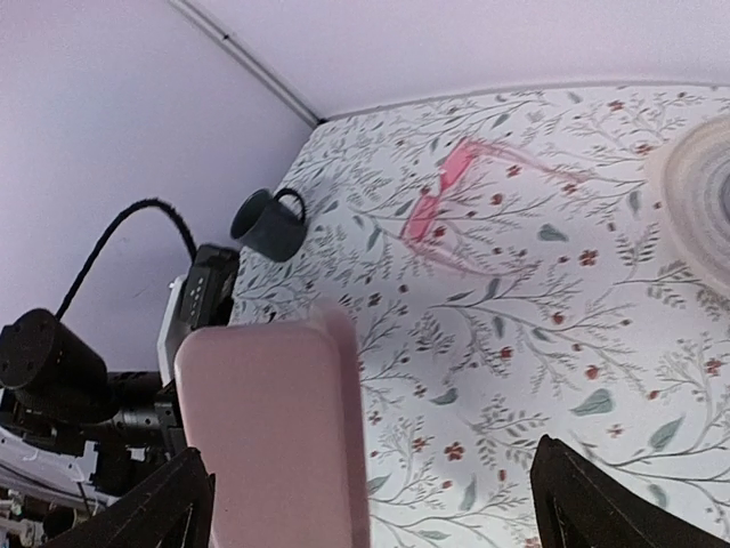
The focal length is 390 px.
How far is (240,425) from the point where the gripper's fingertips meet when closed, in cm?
7.2

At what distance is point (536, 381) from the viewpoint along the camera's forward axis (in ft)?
0.923

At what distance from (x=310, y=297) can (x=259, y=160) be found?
0.413 meters

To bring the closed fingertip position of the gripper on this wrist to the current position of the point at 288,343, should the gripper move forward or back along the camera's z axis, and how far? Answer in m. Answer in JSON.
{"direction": "forward", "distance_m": 0.057}

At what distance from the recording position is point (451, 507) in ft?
0.890

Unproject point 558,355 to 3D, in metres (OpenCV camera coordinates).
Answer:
(0.153, 0.067, 0.280)

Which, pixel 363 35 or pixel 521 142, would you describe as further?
pixel 363 35

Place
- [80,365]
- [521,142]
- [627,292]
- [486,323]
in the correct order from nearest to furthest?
[80,365] < [627,292] < [486,323] < [521,142]

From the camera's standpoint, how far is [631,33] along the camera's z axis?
0.295 metres

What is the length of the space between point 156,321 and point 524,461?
0.705 meters

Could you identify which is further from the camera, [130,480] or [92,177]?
[92,177]

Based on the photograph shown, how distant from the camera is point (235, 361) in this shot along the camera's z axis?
0.144m

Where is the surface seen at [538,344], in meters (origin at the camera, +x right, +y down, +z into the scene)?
(0.141, 0.059, 0.295)

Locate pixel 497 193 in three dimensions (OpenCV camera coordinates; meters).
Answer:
(0.140, -0.084, 0.397)

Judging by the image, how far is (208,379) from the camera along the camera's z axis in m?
0.142

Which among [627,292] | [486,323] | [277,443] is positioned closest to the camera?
[277,443]

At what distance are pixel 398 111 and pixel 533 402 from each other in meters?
0.503

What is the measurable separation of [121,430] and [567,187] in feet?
1.422

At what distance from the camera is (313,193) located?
0.655 metres

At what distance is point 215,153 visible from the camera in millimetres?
721

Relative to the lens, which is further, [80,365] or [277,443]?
[80,365]

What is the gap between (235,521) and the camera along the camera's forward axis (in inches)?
5.59

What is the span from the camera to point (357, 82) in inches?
25.70

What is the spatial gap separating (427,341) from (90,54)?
0.740m

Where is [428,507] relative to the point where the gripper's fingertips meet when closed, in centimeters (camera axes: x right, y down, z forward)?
(5.0, 14.5, 19.0)

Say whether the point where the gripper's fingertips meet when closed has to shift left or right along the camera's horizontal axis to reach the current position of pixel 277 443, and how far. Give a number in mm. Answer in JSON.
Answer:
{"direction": "left", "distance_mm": 37}

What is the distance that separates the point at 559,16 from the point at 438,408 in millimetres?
432
